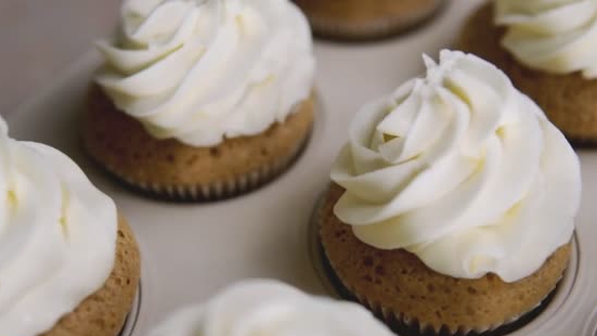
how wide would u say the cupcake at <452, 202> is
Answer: Roughly 73mm.
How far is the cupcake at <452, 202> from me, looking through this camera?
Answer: Close to 297mm.
